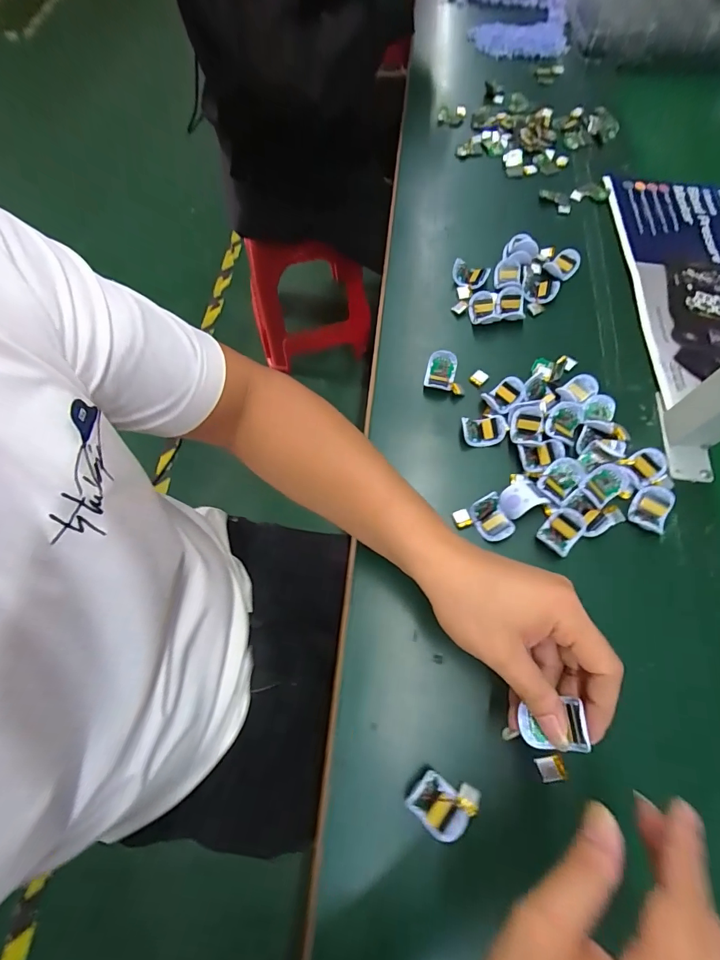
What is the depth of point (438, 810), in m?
0.301
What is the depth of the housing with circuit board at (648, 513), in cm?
39.1
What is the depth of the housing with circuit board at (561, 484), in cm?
39.9
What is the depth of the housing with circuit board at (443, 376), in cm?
45.7
